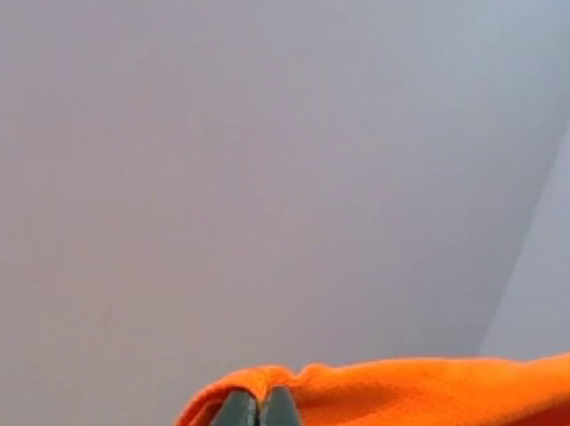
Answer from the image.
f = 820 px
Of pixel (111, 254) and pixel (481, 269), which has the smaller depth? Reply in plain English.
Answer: Should be pixel (111, 254).
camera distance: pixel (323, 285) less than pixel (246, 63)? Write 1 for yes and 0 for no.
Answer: 0
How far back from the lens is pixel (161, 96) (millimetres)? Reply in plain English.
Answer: That's 695 mm.
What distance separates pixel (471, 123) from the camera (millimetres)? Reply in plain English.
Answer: The depth is 910 mm.
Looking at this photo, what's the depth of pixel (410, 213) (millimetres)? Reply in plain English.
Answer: That's 904 mm.
